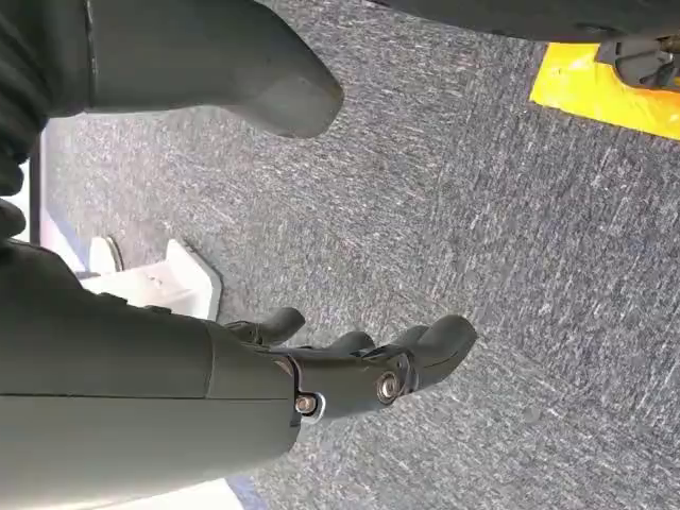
Prompt: Who's farther from the camera here, the point at (444,74) or the point at (600,77)?
Response: The point at (444,74)

Prompt: Who's farther from the camera here, the point at (481,190) or the point at (663,222)?
Response: The point at (481,190)

Prompt: Who's farther from the camera here, the point at (555,54) or the point at (478,435)?
Response: The point at (478,435)

Prompt: Checking: how far is the point at (636,422) from the point at (600,77)? No need to be exact. Write numbers in words.
Response: Thirty-eight centimetres

Prompt: Based on this photo, what's the distance between the point at (663,222) and the point at (444,74)? No need to be exact. Write numbers in words.
Response: Thirty-three centimetres

Prompt: Quick one: depth of the point at (636,422)? No need to be exact. Write numbers in words.
Response: Forty-nine centimetres

Prompt: Please compute the straight-line distance between the point at (478,435) and the point at (481,190). No need to be exact. Write numbers in words.
Response: Thirty-four centimetres

